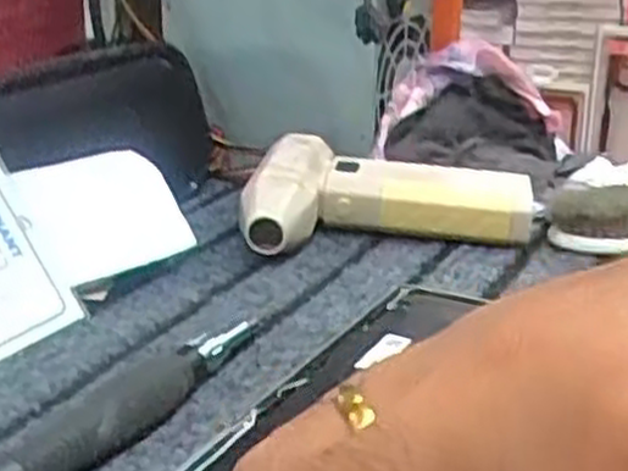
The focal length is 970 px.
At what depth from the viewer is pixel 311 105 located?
0.56 meters

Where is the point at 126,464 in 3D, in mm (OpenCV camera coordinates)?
(-59, 71, 304)

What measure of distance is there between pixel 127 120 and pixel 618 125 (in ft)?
2.34

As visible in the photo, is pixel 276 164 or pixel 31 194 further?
pixel 276 164

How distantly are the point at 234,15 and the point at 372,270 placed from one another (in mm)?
182

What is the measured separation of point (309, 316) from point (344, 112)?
183 mm

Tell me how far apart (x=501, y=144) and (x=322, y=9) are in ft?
0.49

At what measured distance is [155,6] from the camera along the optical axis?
57.7 centimetres

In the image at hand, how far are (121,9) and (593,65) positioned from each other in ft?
2.09

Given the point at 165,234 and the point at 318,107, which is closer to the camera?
the point at 165,234

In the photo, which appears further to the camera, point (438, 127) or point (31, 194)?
point (438, 127)

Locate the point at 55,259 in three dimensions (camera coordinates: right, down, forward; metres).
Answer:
(-0.105, 0.010, 0.398)

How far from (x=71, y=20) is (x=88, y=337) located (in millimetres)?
262

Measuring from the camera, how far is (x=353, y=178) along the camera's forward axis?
0.48m

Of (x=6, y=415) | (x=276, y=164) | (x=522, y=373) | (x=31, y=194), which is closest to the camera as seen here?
(x=522, y=373)

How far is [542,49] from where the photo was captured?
1.06 m

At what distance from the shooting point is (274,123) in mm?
574

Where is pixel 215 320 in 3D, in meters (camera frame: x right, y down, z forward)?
(-0.041, 0.035, 0.400)

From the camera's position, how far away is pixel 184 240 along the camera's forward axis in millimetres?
437

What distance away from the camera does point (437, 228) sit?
47.6 cm

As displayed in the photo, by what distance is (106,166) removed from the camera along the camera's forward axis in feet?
1.42

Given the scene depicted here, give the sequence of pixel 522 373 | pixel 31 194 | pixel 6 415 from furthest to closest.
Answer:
pixel 31 194, pixel 6 415, pixel 522 373

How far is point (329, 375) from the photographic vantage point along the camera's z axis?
34.0cm
